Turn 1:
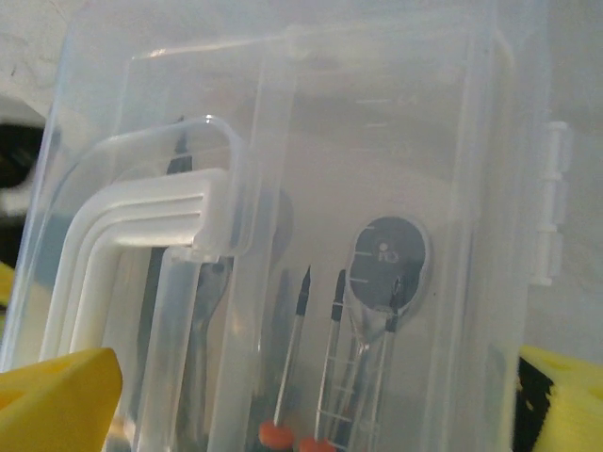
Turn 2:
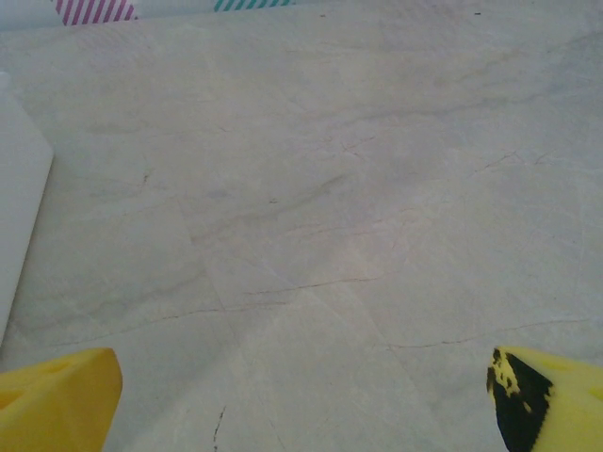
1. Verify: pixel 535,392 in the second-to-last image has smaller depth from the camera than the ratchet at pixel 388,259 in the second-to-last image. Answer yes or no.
Yes.
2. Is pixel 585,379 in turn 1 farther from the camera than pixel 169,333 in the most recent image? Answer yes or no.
No.
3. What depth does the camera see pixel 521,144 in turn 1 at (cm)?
17.3
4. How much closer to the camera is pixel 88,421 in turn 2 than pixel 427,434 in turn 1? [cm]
8.6
